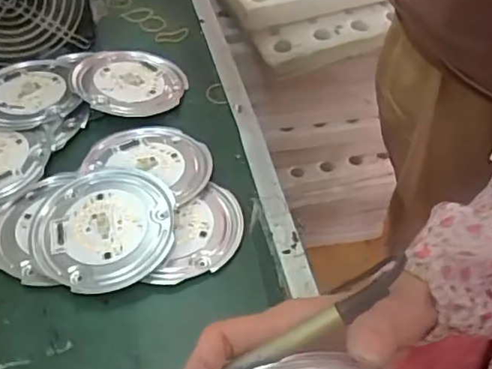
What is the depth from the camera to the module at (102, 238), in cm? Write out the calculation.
Edge pixels: (30, 232), (174, 232)
Actual size across the view ≈ 10.6 cm
Size in the image = 174 - 30 = 144 px
Focal length ≈ 560 px
Depth = focal length · actual size / size in the image = 560 · 10.6 / 144 = 41.2 cm
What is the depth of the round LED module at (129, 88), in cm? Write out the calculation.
Edge pixels: (71, 84), (188, 84)
Actual size across the view ≈ 11.0 cm
Size in the image = 188 - 71 = 117 px
Depth = focal length · actual size / size in the image = 560 · 11.0 / 117 = 52.6 cm
